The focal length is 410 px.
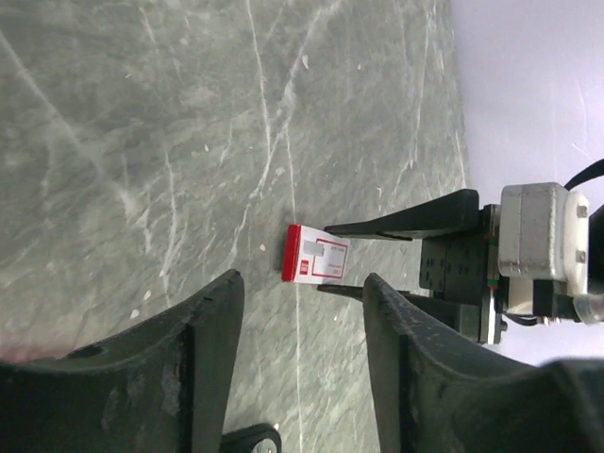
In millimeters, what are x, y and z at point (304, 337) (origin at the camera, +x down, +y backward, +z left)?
(84, -310, -2)

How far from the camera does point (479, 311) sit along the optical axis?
222mm

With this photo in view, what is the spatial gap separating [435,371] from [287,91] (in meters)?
0.256

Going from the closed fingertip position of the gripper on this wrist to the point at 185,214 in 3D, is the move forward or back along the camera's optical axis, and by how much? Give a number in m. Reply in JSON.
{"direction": "forward", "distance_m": 0.077}

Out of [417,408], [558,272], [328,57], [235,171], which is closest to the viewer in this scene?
[417,408]

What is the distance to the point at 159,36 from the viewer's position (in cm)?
21.0

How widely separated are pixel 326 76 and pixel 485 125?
15.78 inches

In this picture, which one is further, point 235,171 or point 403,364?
point 235,171

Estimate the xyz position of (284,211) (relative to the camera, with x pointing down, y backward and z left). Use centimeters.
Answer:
(-1.0, -28.9, 1.2)

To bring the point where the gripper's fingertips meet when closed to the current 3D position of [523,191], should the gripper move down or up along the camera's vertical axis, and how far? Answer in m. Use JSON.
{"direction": "up", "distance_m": 0.034}

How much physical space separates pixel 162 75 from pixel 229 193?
75mm

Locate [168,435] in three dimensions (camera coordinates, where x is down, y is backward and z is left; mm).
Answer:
(38, -75, 24)

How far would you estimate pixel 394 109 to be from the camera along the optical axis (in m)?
0.409

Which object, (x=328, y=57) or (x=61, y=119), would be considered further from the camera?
(x=328, y=57)

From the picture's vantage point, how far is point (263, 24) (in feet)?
0.871

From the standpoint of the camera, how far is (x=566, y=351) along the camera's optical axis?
0.724m

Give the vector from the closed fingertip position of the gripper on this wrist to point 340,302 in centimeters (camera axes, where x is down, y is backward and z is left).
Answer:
(4.6, -19.7, -3.3)

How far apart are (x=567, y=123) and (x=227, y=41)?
1.711 ft

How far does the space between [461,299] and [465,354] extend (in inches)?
7.26

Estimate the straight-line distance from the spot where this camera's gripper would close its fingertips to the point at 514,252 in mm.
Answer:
98

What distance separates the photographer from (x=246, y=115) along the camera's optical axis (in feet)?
0.847

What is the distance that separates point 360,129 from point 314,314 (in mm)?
167

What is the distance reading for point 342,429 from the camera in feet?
1.175

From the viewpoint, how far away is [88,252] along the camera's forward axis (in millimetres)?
187

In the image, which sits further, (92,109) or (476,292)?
(476,292)

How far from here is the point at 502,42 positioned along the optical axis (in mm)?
557

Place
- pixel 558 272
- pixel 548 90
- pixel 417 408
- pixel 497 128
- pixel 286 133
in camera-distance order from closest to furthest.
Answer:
pixel 417 408
pixel 558 272
pixel 286 133
pixel 548 90
pixel 497 128
